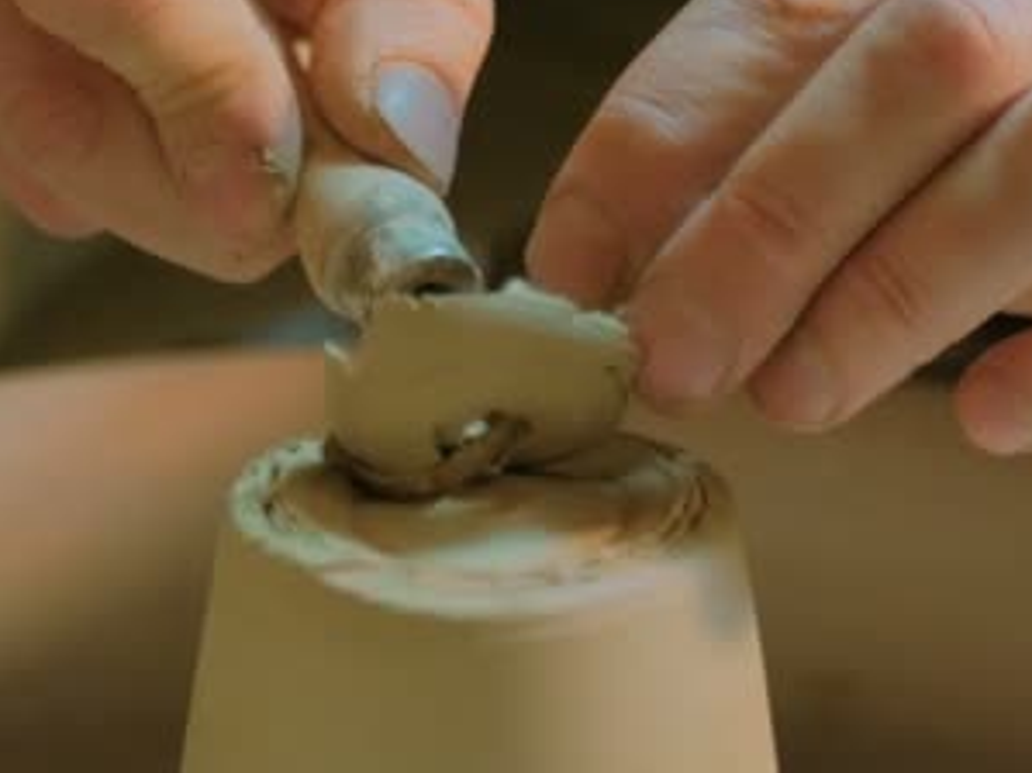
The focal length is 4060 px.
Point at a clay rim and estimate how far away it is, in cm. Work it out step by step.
Location: (481, 588)
Endpoints: (232, 529), (705, 522)
Size in pixels = sqrt((705 - 232)^2 + (529 - 522)^2) = 473 px
True size: about 7.2 cm
Distance = focal length * true size / size in pixels = 4060 * 7.2 / 473 = 61.8 cm
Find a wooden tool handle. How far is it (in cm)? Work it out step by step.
Location: (371, 229)
Endpoints: (298, 74), (450, 291)
Size in pixels = sqrt((450 - 298)^2 + (291 - 74)^2) = 265 px
True size: about 4.0 cm
Distance = focal length * true size / size in pixels = 4060 * 4.0 / 265 = 61.3 cm
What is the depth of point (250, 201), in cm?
64.0
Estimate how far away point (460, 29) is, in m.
0.66
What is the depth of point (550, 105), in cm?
87.1
